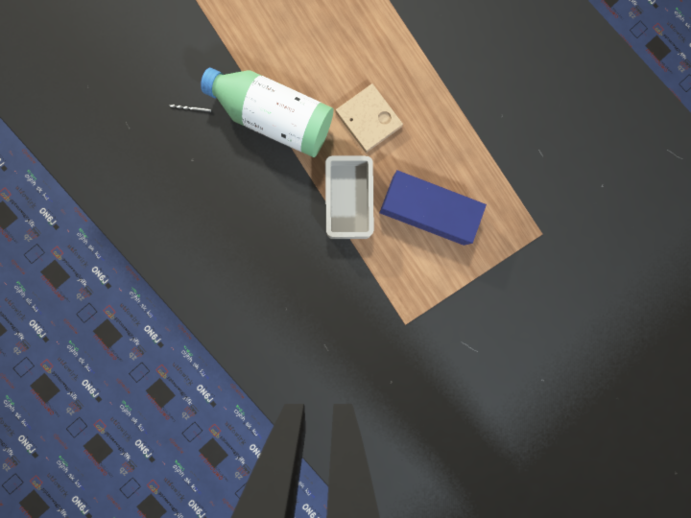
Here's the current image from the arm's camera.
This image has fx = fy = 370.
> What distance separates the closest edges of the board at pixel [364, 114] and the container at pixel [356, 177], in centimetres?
1.3
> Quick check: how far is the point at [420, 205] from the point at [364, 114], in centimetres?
13.9
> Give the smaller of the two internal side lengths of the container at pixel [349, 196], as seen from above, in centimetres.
4.6
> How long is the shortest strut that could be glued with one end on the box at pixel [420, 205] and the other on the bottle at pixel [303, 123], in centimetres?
9.9
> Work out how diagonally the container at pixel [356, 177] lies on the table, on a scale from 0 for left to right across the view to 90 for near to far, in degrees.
90
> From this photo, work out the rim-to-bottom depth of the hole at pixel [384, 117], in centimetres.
0.4
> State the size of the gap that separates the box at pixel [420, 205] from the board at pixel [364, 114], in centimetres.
4.5
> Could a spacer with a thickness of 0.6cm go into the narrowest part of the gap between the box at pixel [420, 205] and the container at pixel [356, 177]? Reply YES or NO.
YES
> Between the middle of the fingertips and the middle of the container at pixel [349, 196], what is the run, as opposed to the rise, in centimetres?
14.1
